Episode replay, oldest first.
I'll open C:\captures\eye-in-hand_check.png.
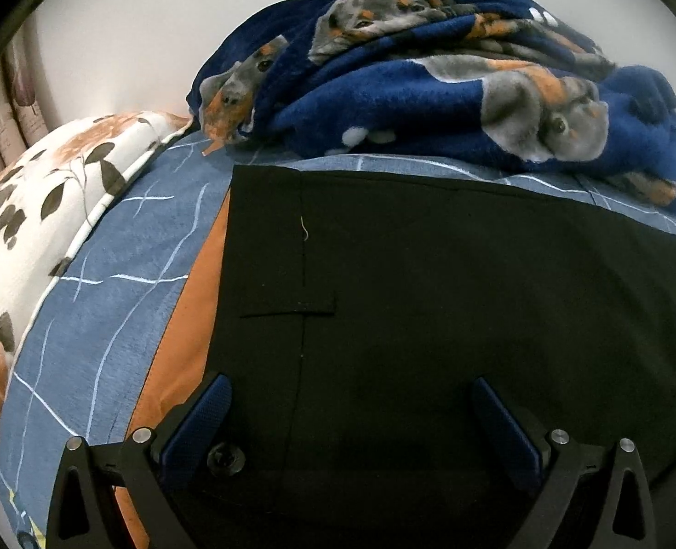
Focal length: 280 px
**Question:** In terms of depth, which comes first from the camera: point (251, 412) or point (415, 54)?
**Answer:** point (251, 412)

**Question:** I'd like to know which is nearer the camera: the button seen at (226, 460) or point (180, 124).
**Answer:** the button seen at (226, 460)

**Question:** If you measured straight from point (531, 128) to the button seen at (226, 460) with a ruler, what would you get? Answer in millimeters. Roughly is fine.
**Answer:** around 288 mm

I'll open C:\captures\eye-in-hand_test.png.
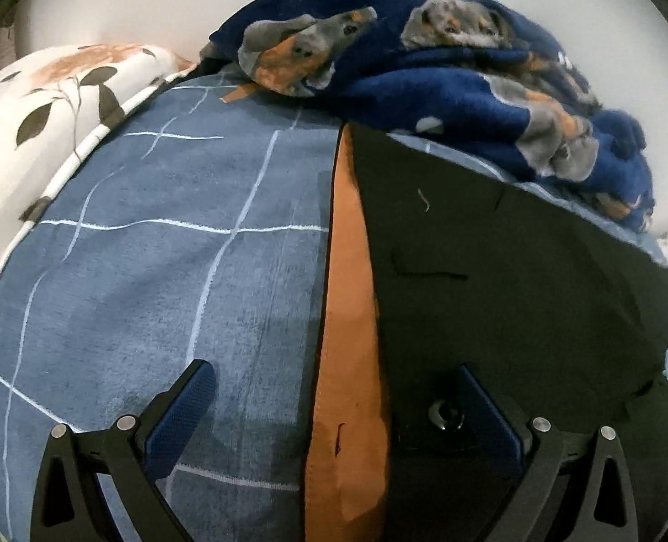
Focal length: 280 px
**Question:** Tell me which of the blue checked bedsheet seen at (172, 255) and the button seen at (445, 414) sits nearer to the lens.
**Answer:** the button

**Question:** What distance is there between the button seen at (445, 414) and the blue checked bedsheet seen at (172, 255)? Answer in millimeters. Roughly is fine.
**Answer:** around 155 mm

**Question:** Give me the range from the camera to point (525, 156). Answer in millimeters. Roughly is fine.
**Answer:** around 226 mm

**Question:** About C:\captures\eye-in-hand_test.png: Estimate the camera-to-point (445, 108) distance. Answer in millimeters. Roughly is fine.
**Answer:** around 200 mm

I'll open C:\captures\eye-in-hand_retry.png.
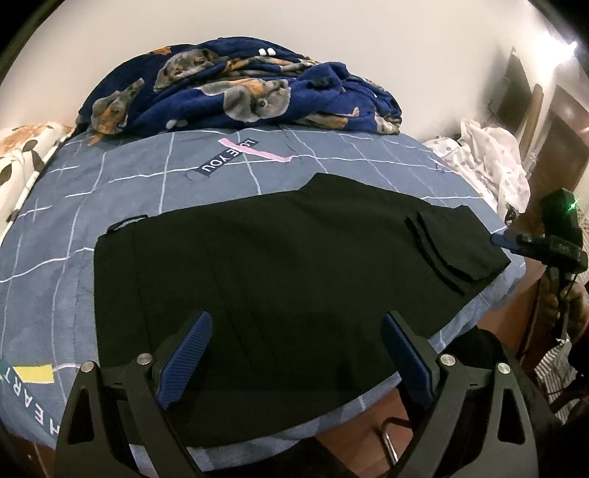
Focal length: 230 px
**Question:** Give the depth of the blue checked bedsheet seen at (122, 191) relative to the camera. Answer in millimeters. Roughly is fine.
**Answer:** around 234 mm

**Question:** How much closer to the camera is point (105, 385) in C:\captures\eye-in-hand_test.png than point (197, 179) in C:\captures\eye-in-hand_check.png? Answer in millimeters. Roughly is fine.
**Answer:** 183 mm

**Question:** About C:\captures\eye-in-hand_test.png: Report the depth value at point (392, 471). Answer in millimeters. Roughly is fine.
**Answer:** around 86 mm

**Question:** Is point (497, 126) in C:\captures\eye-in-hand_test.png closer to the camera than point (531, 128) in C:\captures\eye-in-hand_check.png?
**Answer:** nope

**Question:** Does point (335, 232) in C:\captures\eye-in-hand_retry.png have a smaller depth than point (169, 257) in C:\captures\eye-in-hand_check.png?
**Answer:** nope

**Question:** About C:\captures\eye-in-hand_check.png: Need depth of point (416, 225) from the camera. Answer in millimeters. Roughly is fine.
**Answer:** around 159 mm

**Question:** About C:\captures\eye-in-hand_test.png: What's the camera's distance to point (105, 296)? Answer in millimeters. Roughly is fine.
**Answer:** around 115 mm

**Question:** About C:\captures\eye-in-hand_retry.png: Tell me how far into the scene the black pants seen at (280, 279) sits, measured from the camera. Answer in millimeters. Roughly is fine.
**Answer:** around 182 mm

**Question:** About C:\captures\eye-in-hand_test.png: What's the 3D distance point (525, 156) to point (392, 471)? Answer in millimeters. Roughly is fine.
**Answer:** around 300 mm

